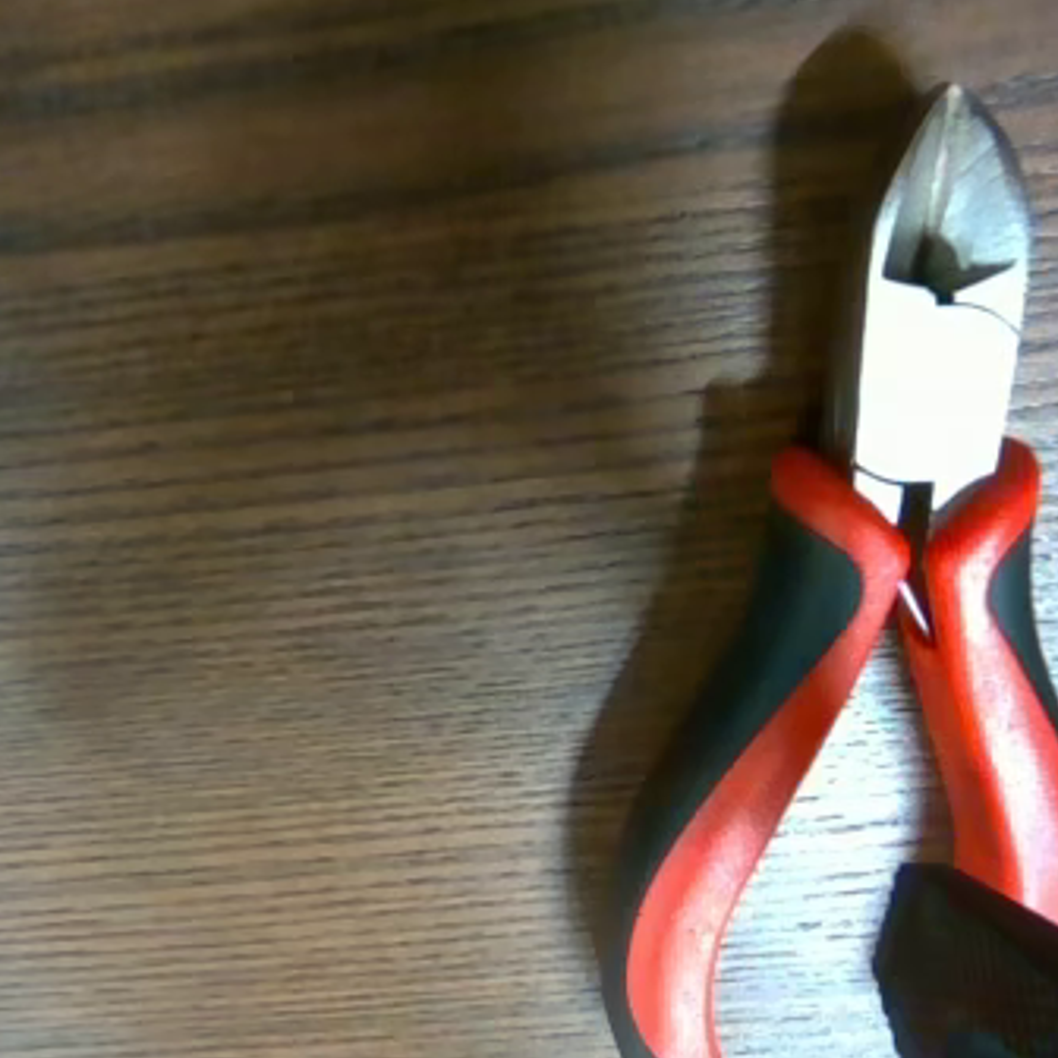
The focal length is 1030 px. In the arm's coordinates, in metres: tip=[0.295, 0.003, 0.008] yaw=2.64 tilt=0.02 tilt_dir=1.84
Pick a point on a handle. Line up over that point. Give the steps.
Handle: pixel (1028, 836)
Going straight down, the gripper lands at: (381, 783)
Error right in the picture: about 0.064 m
Error up in the picture: about 0.002 m
Picture right, in the arm's axes = (cos(yaw), sin(yaw)) = (cos(2.64), sin(2.64)) = (-0.877, 0.481)
Picture up, in the arm's axes = (-sin(yaw), cos(yaw)) = (-0.481, -0.877)
Move = error right * picture right + error up * picture up = 0.064 * (-0.877, 0.481) + 0.002 * (-0.481, -0.877) = (-0.057, 0.029) m
Target = tip + move = (0.295, 0.003) + (-0.057, 0.029) = (0.238, 0.032) m
Distance to move = sqrt((-0.057)^2 + 0.029^2) = 0.064 m
Already lined up (within 0.02 m)? 0.064 >= 0.02, so no
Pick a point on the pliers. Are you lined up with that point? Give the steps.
Pliers: pixel (902, 505)
Going straight down, the gripper lands at: (381, 783)
Error right in the picture: about 0.045 m
Error up in the picture: about 0.037 m
Picture right, in the arm's axes = (cos(yaw), sin(yaw)) = (cos(2.64), sin(2.64)) = (-0.877, 0.481)
Picture up, in the arm's axes = (-sin(yaw), cos(yaw)) = (-0.481, -0.877)
Move = error right * picture right + error up * picture up = 0.045 * (-0.877, 0.481) + 0.037 * (-0.481, -0.877) = (-0.057, -0.011) m
Target = tip + move = (0.295, 0.003) + (-0.057, -0.011) = (0.238, -0.008) m
Distance to move = sqrt((-0.057)^2 + (-0.011)^2) = 0.058 m
Lined up (within 0.02 m)? 0.058 >= 0.02, so no
